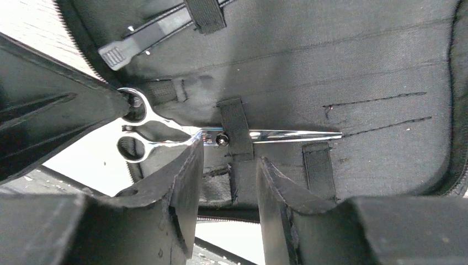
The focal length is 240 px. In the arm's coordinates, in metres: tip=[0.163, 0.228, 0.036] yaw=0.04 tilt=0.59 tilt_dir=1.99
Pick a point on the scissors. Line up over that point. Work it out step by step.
Scissors: at (213, 135)
Where the gripper would land: (239, 146)
Error right in the image ≈ -0.019 m
Error up in the image ≈ 0.007 m
Image right, in the arm's axes = (cos(yaw), sin(yaw)) = (cos(0.04), sin(0.04)) = (0.999, 0.040)
Image up, in the arm's axes = (-sin(yaw), cos(yaw)) = (-0.040, 0.999)
Move = error right × image right + error up × image up = -0.019 × (0.999, 0.040) + 0.007 × (-0.040, 0.999) = (-0.019, 0.006) m
Target = tip + move = (0.163, 0.228) + (-0.019, 0.006) = (0.144, 0.234) m
Distance to move = √((-0.019)² + 0.006²) = 0.01992 m
Lined up before moving (within 0.02 m)? 0.01992 < 0.02, so yes
